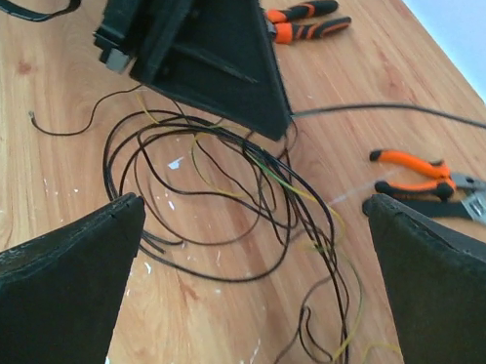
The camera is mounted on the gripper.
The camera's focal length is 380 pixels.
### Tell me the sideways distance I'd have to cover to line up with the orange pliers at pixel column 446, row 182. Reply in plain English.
The side offset from the fingertips to the orange pliers at pixel column 446, row 182 works out to 213 millimeters to the right.

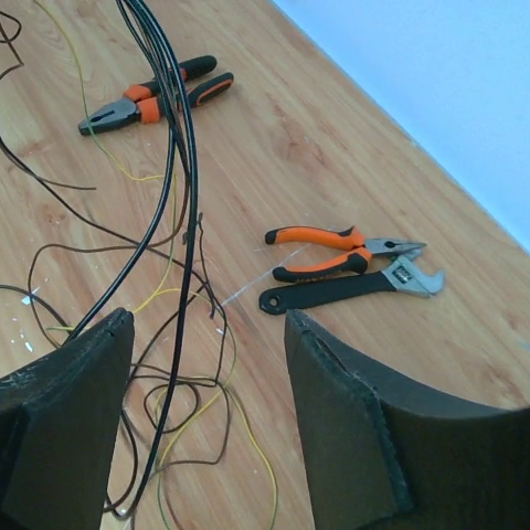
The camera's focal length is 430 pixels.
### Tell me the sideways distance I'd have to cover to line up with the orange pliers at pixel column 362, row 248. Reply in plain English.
The side offset from the fingertips to the orange pliers at pixel column 362, row 248 works out to 150 millimeters to the right.

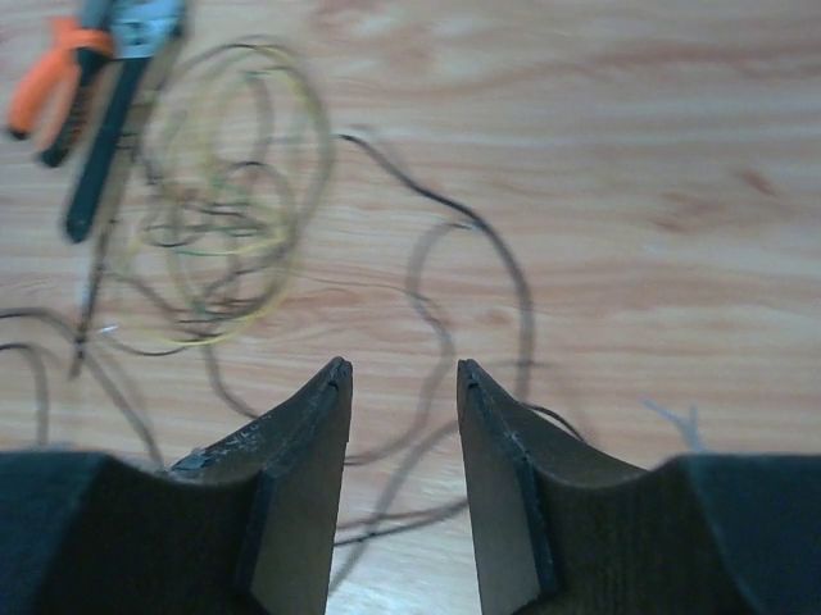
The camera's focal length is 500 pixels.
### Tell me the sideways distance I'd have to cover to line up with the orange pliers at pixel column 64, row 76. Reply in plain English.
The side offset from the fingertips to the orange pliers at pixel column 64, row 76 works out to 230 millimeters to the left.

